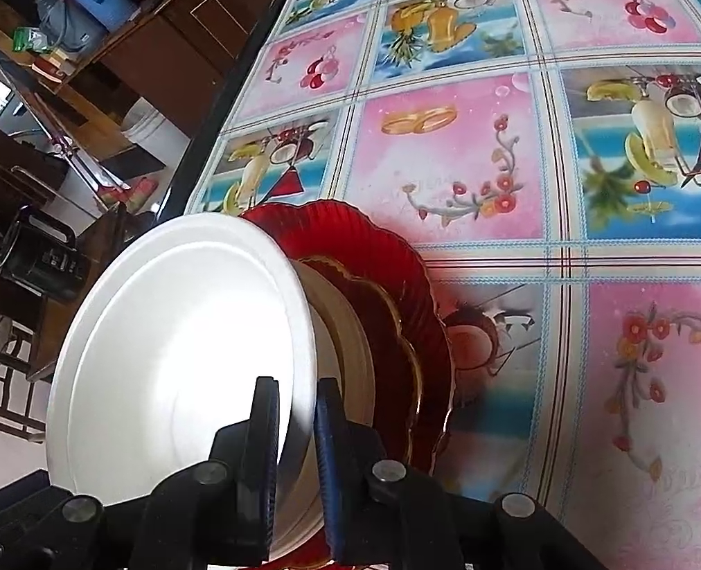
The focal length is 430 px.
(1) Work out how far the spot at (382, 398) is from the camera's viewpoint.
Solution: About 169 millimetres.
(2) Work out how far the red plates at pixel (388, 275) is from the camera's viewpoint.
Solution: About 187 millimetres.
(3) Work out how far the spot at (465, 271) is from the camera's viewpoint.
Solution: About 209 millimetres.
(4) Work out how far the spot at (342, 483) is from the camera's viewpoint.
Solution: About 76 millimetres.
